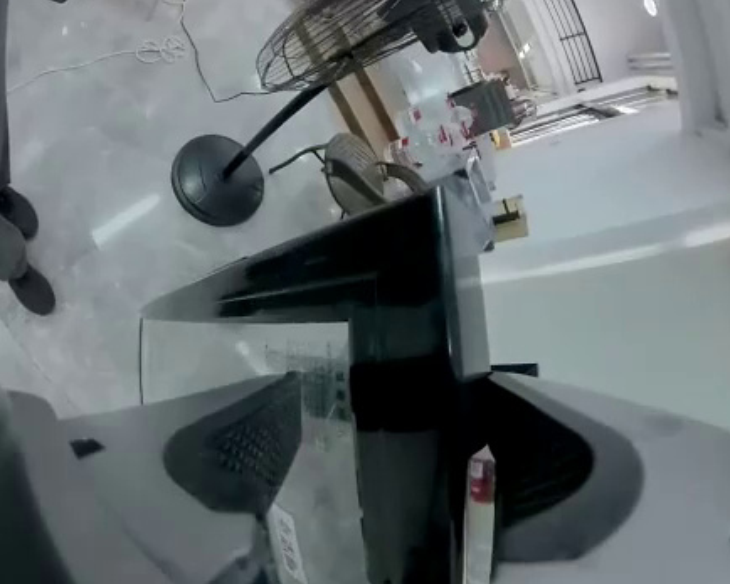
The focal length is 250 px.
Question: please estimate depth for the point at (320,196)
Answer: approximately 1433 mm

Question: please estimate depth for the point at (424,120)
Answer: approximately 1698 mm

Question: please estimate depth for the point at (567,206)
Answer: approximately 1266 mm

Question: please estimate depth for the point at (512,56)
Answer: approximately 4186 mm

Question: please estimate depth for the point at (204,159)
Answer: approximately 884 mm

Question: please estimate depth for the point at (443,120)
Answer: approximately 1617 mm

